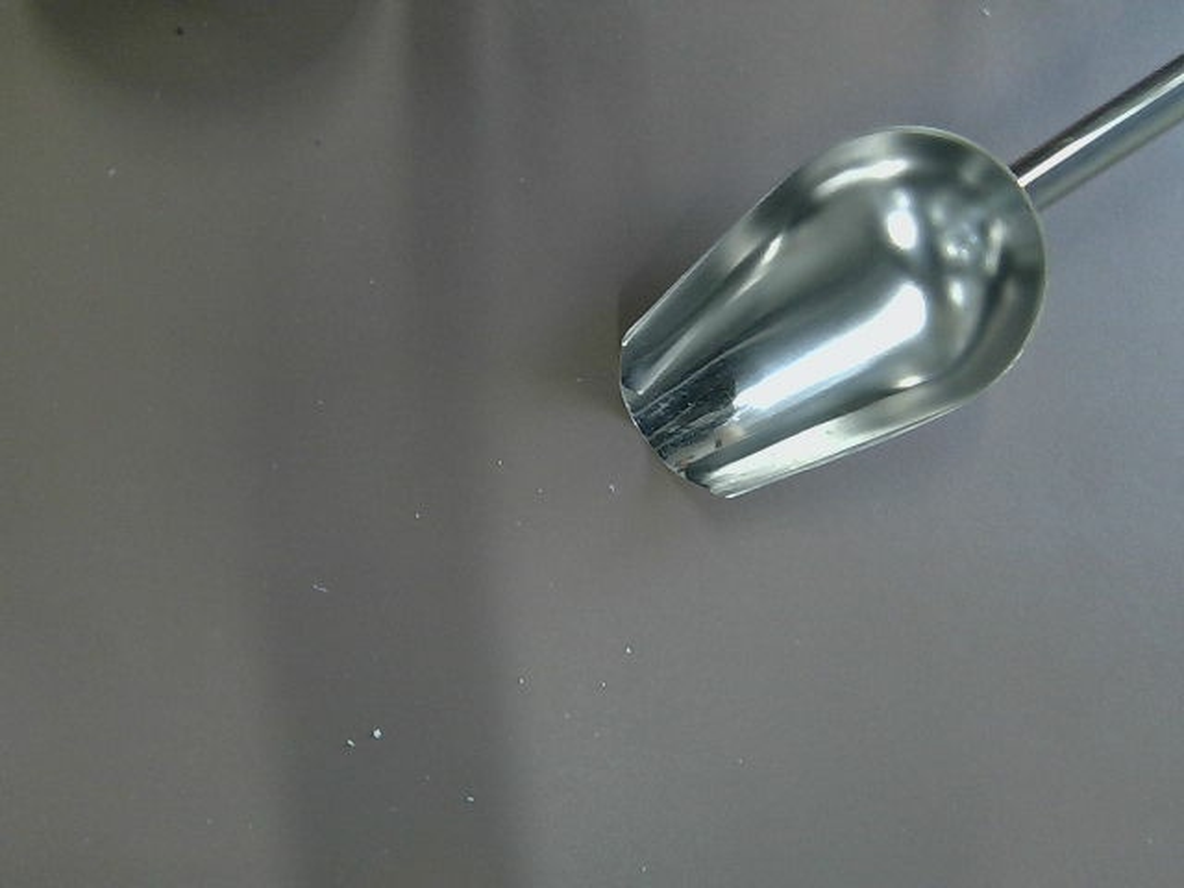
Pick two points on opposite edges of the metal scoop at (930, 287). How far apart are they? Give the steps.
Physical span ≈ 9.5 cm
Endpoints: (863, 138), (977, 392)
Apparent span = √((977 - 863)² + (392 - 138)²) = 278 px
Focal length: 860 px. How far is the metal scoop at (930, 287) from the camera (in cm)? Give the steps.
Depth = focal length · physical span / apparent span = 860 · 9.5 / 278 = 29.4 cm
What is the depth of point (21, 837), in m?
0.333
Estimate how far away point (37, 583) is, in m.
0.328
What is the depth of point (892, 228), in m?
0.290
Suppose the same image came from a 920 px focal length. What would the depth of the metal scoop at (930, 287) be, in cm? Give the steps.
Depth = focal length · physical span / apparent span = 920 · 9.5 / 278 = 31.4 cm
